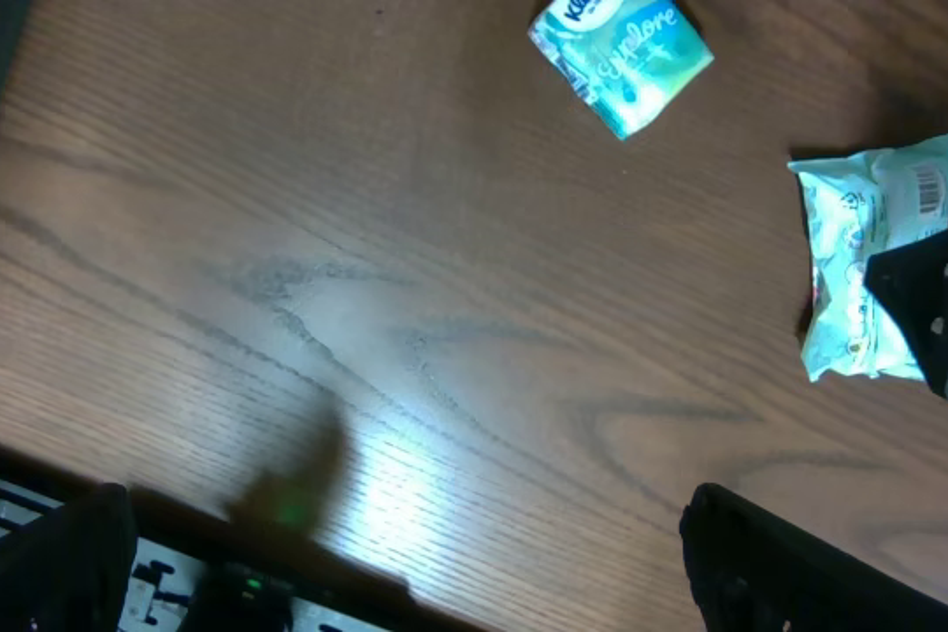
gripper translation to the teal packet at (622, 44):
Right: 10.5 centimeters, then up: 7.0 centimeters, then forward: 22.7 centimeters.
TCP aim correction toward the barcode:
Right: 27.9 centimeters, then up: 0.9 centimeters.
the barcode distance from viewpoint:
29.8 centimeters.
